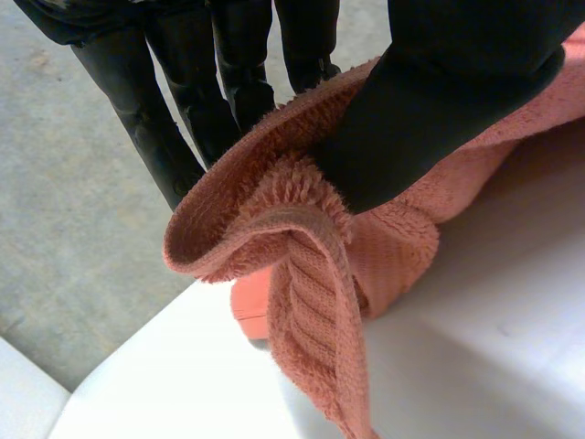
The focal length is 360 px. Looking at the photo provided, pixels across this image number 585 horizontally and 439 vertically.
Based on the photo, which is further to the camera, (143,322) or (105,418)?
(143,322)

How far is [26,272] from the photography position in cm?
55.5

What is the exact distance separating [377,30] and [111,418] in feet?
2.474

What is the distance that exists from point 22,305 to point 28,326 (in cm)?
3.6

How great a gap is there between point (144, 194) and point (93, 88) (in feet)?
0.587

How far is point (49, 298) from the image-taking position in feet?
1.865

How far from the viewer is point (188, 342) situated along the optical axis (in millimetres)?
444

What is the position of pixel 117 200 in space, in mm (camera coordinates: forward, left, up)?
(581, 286, 35)

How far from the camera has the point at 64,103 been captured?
1.784 feet

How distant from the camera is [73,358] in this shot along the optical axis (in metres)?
0.587

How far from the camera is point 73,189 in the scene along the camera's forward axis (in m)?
0.561

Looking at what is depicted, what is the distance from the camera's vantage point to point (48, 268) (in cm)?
56.3

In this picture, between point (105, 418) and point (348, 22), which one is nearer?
point (105, 418)

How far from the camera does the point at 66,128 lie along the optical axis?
54.8cm

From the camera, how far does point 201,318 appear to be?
18.79 inches

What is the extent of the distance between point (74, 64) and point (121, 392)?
0.481 metres

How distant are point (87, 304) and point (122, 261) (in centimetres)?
9.0

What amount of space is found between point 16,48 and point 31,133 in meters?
0.121

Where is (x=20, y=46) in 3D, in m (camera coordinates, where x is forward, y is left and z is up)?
(0.519, 0.397, 0.257)

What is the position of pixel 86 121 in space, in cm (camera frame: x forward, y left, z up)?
(55.5, 32.3, 15.8)

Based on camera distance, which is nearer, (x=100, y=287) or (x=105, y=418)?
(x=105, y=418)
